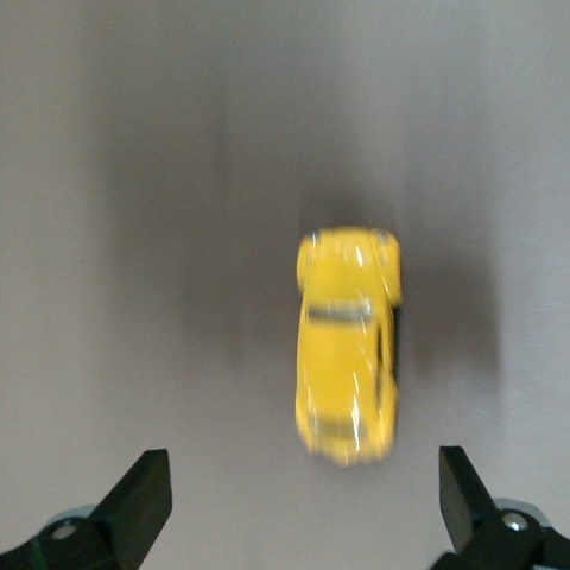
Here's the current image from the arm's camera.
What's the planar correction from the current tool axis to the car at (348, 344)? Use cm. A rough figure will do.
2 right; 3 up
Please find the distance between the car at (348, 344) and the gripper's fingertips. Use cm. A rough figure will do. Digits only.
5
